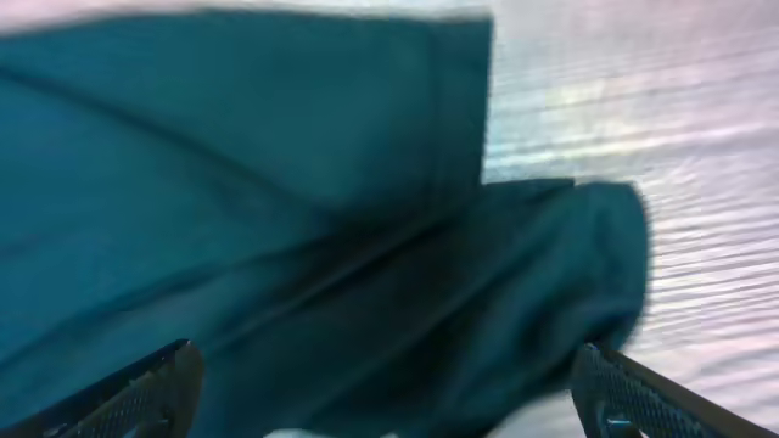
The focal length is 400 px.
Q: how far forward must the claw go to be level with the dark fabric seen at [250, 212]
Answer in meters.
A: 0.081
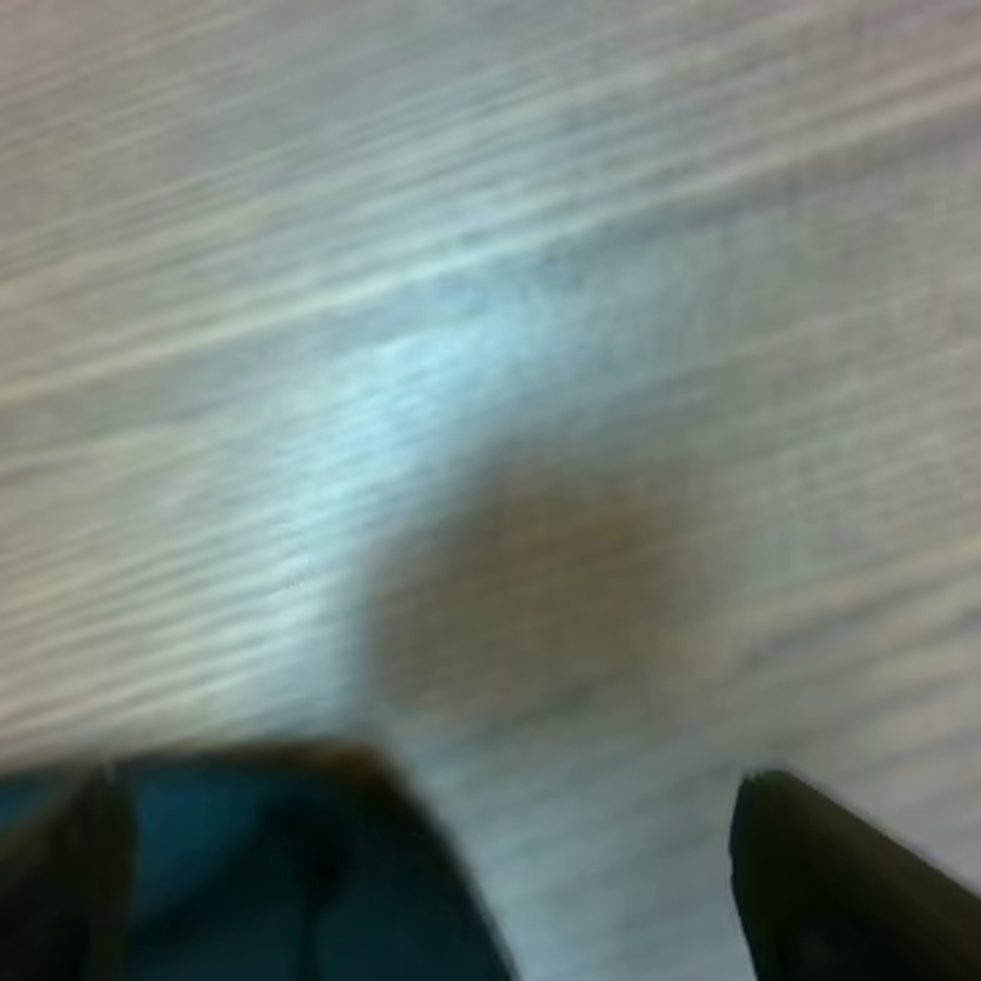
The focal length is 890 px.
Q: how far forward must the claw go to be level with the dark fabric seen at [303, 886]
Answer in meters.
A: 0.063
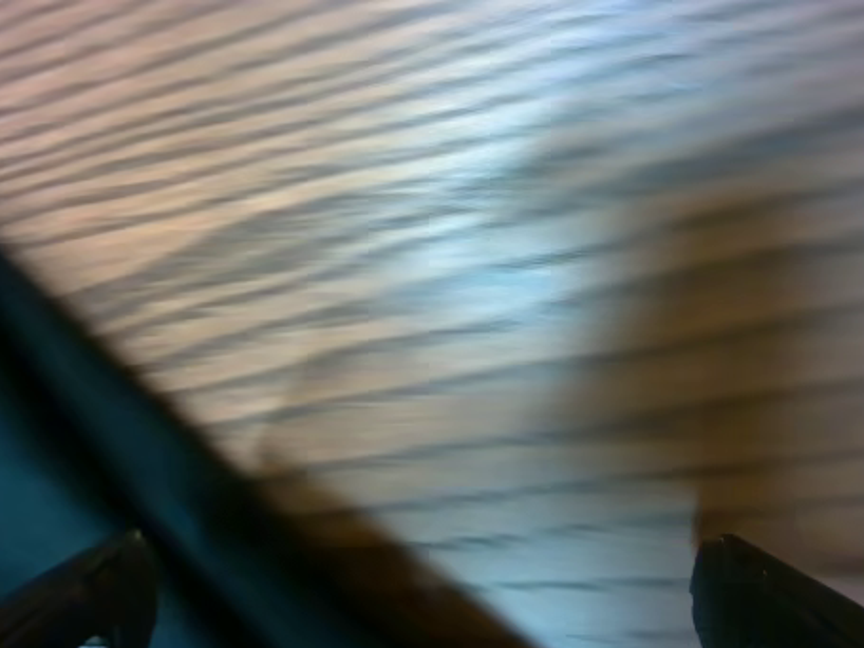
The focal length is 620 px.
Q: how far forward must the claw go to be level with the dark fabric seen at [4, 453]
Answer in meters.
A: 0.042
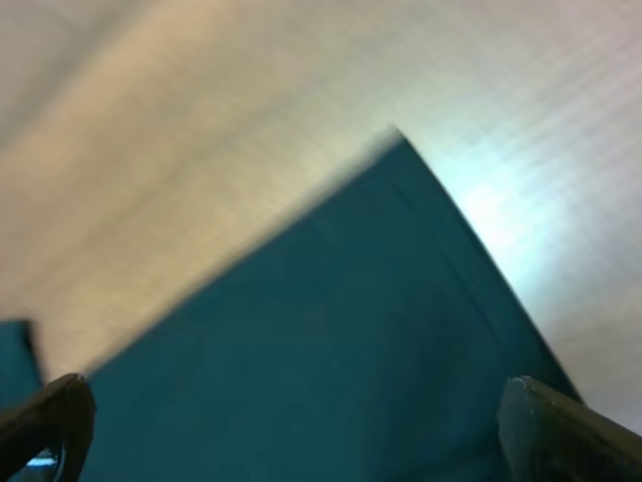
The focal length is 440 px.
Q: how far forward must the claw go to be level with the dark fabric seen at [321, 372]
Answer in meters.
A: 0.149
